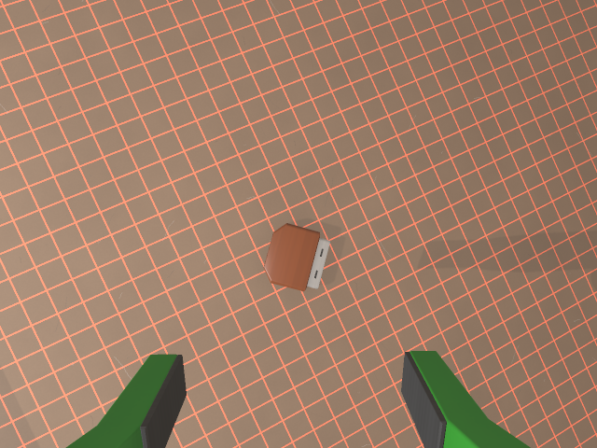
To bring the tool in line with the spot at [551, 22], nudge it right.
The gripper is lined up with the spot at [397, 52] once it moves 7 cm to the right and 13 cm up.
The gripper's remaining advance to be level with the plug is 9 cm.
